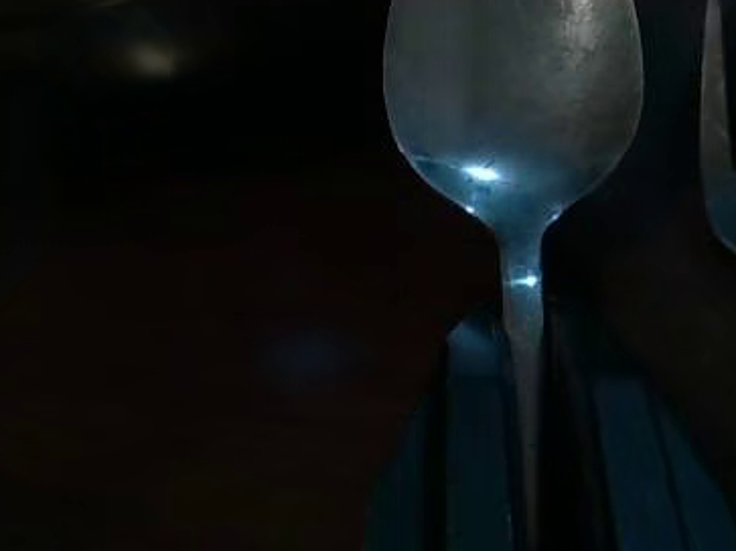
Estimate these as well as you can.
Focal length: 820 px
<question>How far is the surface at <726, 203> from where the picture was taken? Answer in a sentence.</question>
<answer>The depth is 10.7 cm.</answer>
<question>What's the distance to the spoon @ <516, 51> from the camera position? Tell me briefly.</question>
<answer>11.3 cm.</answer>
<question>For this image, is the surface at <270, 312> less than 30 cm away from the camera?</question>
<answer>yes</answer>
<question>What's the camera depth reading for the surface at <41, 503>? Tell me briefly.</question>
<answer>12.5 cm.</answer>
<question>At what distance from the camera does the surface at <5, 462> appear? Tell me briefly.</question>
<answer>Maybe 13.0 cm.</answer>
